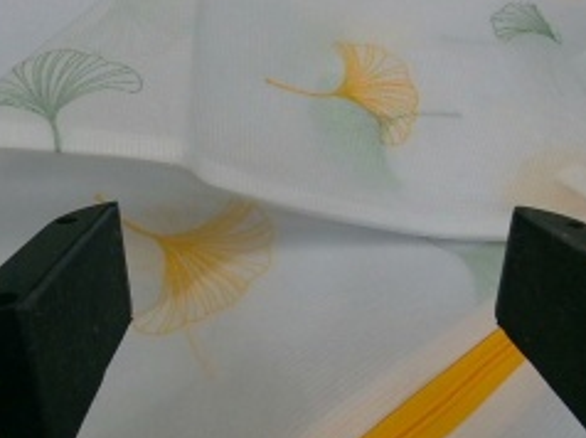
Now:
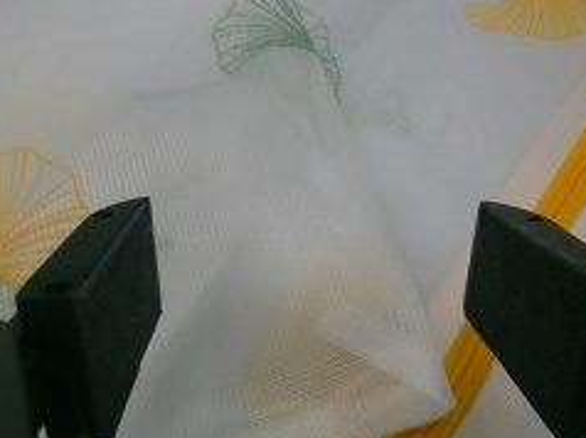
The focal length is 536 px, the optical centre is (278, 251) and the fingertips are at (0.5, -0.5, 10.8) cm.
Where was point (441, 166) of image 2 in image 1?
out of view
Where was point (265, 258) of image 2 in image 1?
[522, 136]
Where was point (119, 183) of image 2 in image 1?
[432, 77]
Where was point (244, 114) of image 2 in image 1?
[512, 62]
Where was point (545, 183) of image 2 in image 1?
out of view
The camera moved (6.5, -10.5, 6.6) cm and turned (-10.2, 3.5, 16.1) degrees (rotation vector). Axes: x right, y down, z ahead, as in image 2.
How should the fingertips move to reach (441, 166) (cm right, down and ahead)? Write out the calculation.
In image 1: out of view, so can't triangulate
Estimated depth ≈ 14.5 cm
Right of the camera = (x - centre x) × depth / focal length = (441 - 278) × 14.5 / 536 = 4.4 cm
Down from the camera = (y - centre y) × depth / focal length = (166 - 251) × 14.5 / 536 = -2.3 cm
Offset = (right, down, depth) - fingertips = (4.4, -2.3, 14.5) - (0.5, -0.5, 10.8) = (3.9, -1.8, 3.7) cm
Is that point where the fingertips would close? no
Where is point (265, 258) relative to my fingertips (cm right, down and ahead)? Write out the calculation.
In image 1: (522, 136)
Lens distortion: small
Without the rotation = (522, 136) rotated by (10.2, -3.5, -16.1) degrees = (442, -27)
Shift in y = -27 - 258 = -285 px
Pixels from centre = -27 - 251 = -278 px
Depth = (focal length × move down - pixels from centre × move ahead) / shift = (536 × (-10.5) - (-278) × 6.6) / (-285) = (-5628 - (-1834.8)) / (-285) = -3793.2 / (-285) = 13.3 cm
Right of the camera = (x - centre x) × depth / focal length = (265 - 278) × 13.3 / 536 = -0.3 cm
Down from the camera = (y - centre y) × depth / focal length = (258 - 251) × 13.3 / 536 = 0.2 cm
Offset = (right, down, depth) - fingertips = (-0.3, 0.2, 13.3) - (0.5, -0.5, 10.8) = (-0.8, 0.7, 2.5) cm
Is that point where the fingertips would close? no
